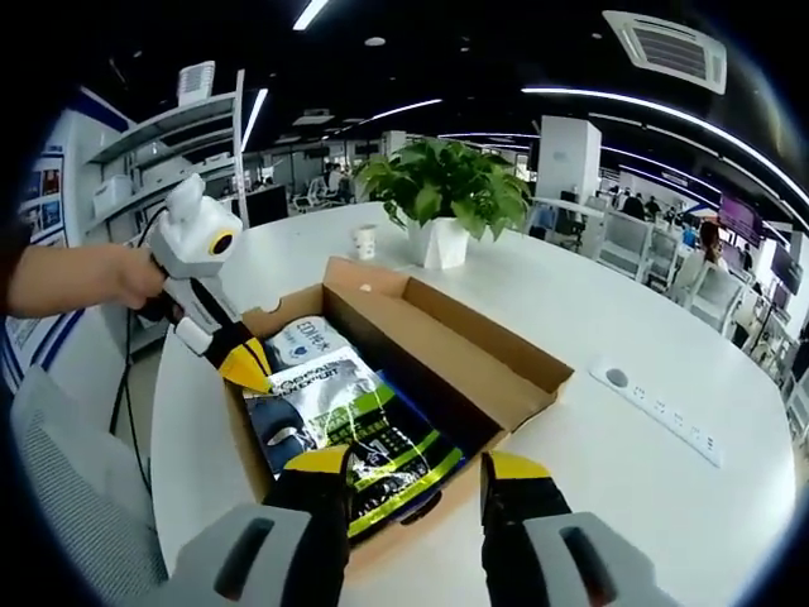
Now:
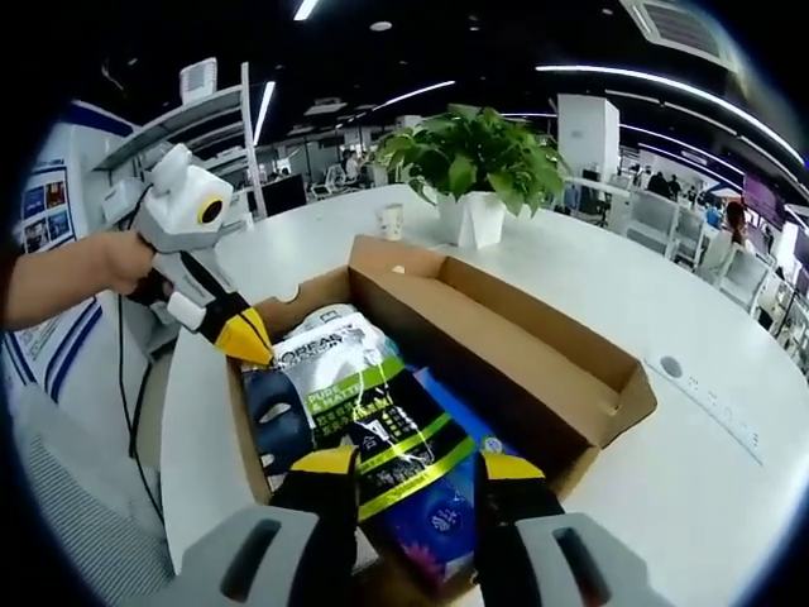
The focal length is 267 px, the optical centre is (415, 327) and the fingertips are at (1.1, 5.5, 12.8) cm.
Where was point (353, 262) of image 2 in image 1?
[326, 281]
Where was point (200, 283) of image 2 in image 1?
[207, 310]
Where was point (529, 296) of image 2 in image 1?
[479, 315]
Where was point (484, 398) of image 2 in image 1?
[424, 396]
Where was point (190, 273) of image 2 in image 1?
[198, 299]
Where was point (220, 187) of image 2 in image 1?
[231, 222]
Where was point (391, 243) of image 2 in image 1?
[361, 264]
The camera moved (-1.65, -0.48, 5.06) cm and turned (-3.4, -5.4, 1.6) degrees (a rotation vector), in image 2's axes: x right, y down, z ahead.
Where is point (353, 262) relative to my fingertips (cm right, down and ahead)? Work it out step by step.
Match in image 1: (326, 281)
Lens distortion: small
With the camera's turn undone = (326, 281) rotated by (3.4, 5.4, -1.6) degrees = (351, 268)
Disparity in y = 268 - 262 = 6 px, too small to triangulate
Depth ~ 29.7 cm
Right of the camera ~ -7.1 cm
Down from the camera ~ -7.6 cm
From the fingertips = (right, down, depth) - fingertips = (-7.1, -7.6, 29.7) - (1.1, 5.5, 12.8) = (-8.2, -13.1, 16.9) cm
Between the fingers? no
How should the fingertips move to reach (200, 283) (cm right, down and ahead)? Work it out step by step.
Match in image 1: (207, 310)
Lens distortion: too large to triangulate
Depth ~ 16.1 cm
Right of the camera ~ -17.2 cm
Down from the camera ~ -3.5 cm
From the fingertips = (right, down, depth) - fingertips = (-17.2, -3.5, 16.1) - (1.1, 5.5, 12.8) = (-18.3, -9.0, 3.3) cm
Between the fingers? no
